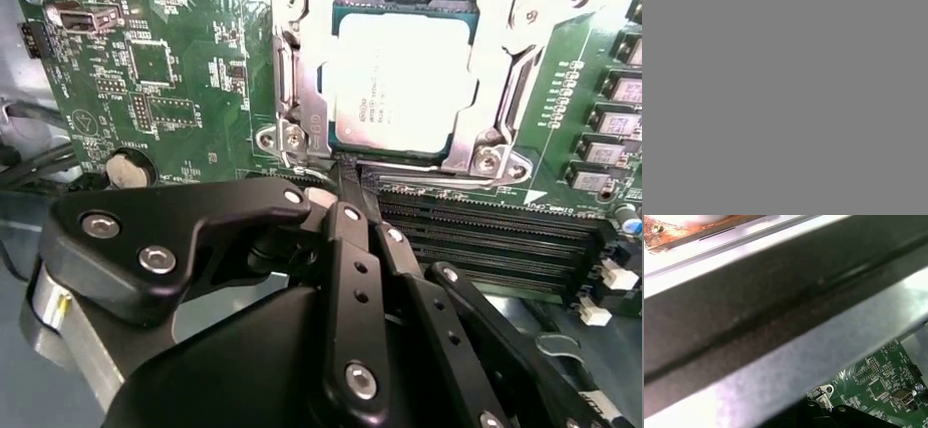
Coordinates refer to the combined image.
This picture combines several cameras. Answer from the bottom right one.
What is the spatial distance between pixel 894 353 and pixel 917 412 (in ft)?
0.202

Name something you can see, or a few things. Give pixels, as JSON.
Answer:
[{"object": "case wall", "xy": [777, 303]}]

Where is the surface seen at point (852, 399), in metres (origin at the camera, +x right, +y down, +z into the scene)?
(0.066, 0.075, 0.171)

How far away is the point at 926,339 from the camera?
21.2 centimetres

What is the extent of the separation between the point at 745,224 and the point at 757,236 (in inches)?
0.80

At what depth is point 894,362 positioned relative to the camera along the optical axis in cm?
18.5

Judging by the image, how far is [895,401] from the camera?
0.582 feet

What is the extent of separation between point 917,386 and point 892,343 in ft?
0.167

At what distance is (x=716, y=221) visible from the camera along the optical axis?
19.6 centimetres

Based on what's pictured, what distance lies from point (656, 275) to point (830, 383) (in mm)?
213

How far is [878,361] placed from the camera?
183 millimetres

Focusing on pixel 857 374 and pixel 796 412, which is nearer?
pixel 796 412

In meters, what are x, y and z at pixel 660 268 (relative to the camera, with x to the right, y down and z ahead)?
(-0.134, -0.060, 0.188)

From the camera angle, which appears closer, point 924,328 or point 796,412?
point 796,412

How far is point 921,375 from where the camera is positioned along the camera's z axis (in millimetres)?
181

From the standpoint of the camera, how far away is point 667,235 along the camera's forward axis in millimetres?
186

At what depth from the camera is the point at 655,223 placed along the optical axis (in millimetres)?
186

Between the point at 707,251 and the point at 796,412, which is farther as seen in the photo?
the point at 707,251
